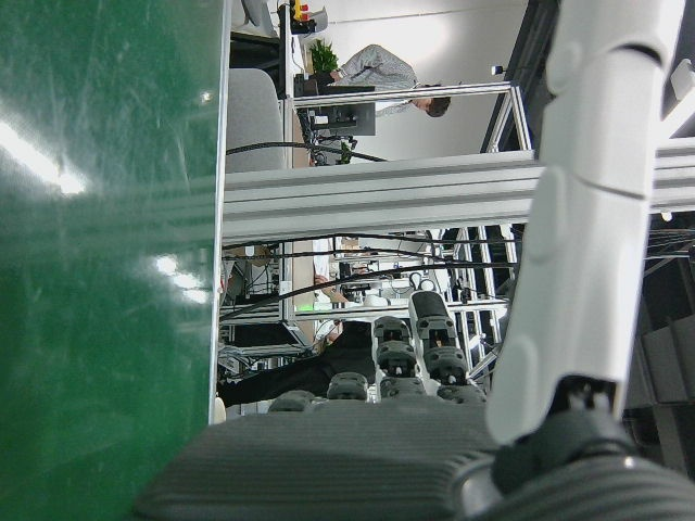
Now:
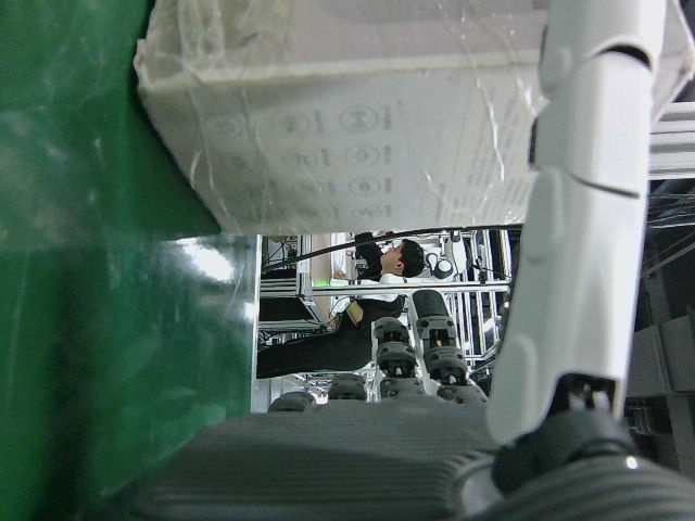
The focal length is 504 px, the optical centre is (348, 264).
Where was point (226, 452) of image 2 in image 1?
on the gripper
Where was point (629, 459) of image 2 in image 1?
on the gripper
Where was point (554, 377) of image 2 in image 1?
on the gripper
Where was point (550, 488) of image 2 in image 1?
on the gripper
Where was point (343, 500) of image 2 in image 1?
on the gripper
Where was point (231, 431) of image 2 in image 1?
on the gripper
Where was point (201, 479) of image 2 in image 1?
on the gripper
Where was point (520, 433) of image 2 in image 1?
on the gripper
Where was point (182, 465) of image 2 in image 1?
on the gripper
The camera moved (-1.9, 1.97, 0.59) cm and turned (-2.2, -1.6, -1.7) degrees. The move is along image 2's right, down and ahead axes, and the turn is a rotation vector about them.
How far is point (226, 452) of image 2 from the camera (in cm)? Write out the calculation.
Same point in image 1: it moves with the camera, so can't triangulate
Depth ≈ 9.2 cm
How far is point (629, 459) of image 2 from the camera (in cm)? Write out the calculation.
Same point in image 1: it moves with the camera, so can't triangulate
Depth ≈ 6.5 cm
